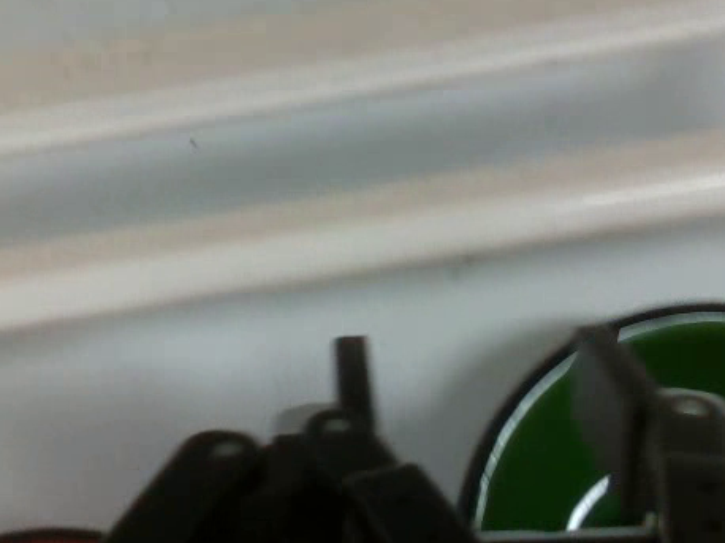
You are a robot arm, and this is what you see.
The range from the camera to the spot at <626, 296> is 34.8 cm.
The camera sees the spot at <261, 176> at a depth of 35.1 cm.
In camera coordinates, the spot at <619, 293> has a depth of 34.8 cm.
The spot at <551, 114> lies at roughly 35.3 cm from the camera.
